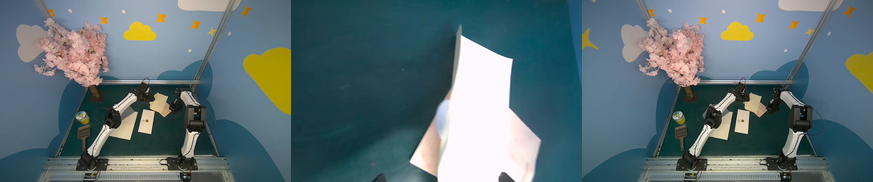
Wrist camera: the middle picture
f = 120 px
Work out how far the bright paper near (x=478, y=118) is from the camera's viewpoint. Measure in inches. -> 6.8 in
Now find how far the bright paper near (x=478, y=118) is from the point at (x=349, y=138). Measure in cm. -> 15.3 cm
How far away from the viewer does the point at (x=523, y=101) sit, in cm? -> 21.6 cm
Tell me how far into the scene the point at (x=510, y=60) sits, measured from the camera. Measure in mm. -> 216 mm
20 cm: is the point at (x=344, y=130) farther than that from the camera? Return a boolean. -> false
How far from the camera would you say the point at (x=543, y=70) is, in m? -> 0.250 m
